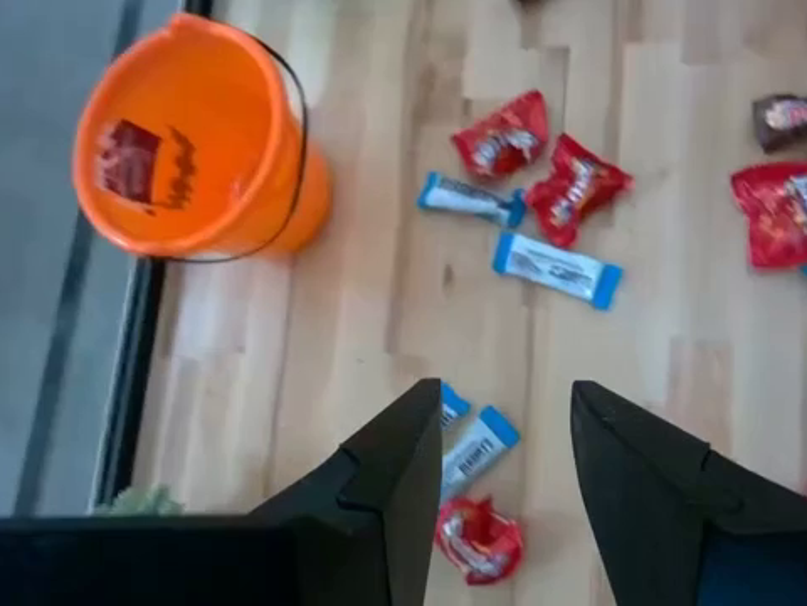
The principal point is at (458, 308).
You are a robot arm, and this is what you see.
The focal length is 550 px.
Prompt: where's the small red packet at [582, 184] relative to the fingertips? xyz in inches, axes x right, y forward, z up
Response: (3.3, 11.8, 4.4)

